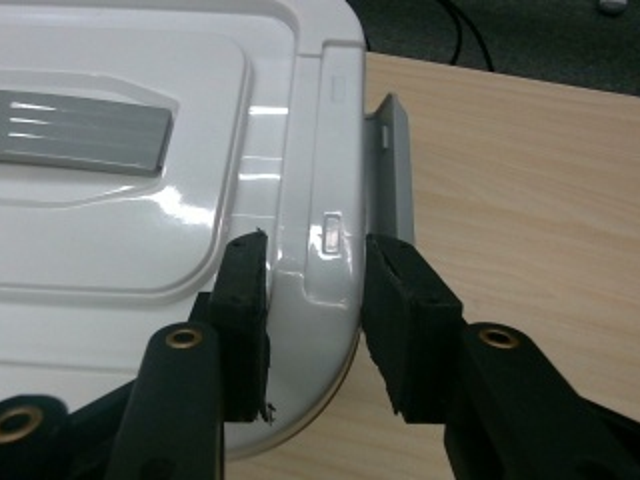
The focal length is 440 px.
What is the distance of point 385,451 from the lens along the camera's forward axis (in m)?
0.22

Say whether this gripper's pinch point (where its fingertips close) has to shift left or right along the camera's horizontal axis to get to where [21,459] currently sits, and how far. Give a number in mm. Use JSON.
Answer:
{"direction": "left", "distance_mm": 34}

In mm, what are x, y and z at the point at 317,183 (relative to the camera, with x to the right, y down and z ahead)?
(-1, -15, 117)

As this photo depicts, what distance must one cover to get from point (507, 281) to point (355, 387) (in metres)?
0.11

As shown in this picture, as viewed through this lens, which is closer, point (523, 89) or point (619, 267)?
point (619, 267)

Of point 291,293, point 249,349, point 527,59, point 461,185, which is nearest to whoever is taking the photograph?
point 249,349

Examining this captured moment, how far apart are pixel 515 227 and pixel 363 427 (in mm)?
153

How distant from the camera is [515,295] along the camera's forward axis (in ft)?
0.85

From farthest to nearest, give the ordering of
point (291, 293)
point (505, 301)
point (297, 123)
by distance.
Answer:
1. point (505, 301)
2. point (297, 123)
3. point (291, 293)

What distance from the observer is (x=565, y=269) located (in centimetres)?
26.7

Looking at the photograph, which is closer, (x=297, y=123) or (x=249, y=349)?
(x=249, y=349)

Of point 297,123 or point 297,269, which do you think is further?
point 297,123

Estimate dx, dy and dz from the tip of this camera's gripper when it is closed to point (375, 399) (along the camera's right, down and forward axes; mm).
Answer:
(30, 75, 114)

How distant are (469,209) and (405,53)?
1133 mm

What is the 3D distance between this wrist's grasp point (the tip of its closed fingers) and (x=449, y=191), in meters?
0.20

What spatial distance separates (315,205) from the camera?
0.11 meters

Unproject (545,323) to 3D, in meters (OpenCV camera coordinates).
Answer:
(0.123, 0.046, 0.251)

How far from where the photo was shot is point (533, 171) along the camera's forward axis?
30.0 centimetres

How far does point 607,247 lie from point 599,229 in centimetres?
1.2

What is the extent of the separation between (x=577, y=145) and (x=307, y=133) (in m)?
0.26

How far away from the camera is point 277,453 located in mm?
212

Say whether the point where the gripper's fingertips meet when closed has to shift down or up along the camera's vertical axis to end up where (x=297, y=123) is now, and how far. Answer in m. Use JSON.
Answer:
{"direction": "up", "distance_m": 0.042}

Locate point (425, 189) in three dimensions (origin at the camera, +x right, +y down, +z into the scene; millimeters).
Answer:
(67, -33, 290)

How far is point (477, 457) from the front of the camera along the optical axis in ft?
0.22

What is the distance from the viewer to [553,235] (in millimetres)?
277

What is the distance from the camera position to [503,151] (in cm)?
30.7

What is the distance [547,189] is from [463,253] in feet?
0.25
